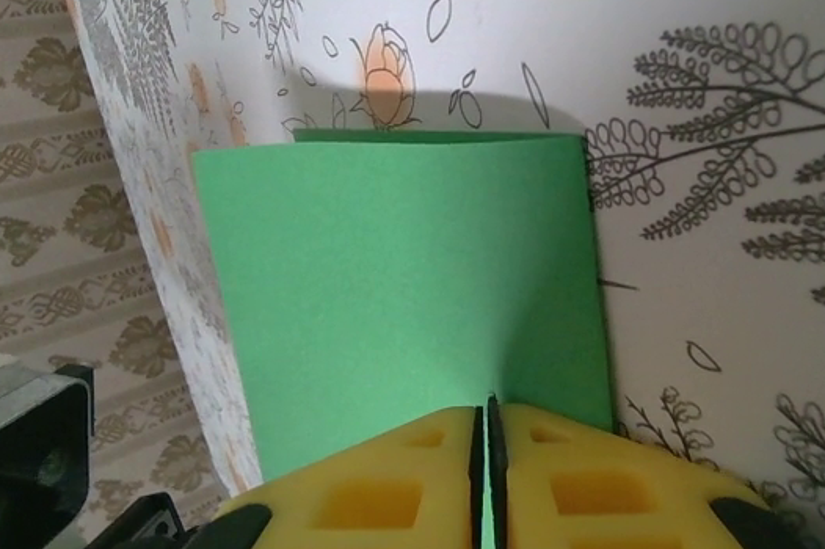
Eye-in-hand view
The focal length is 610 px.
### Q: in the end effector's frame, how should the end effector translate to align with the sheet near 397,279?
Left: 0.6 in; up: 0.7 in

### How far forward must the end effector still travel before its fingertips draw even with the sheet near 397,279?
Around 0.6 in

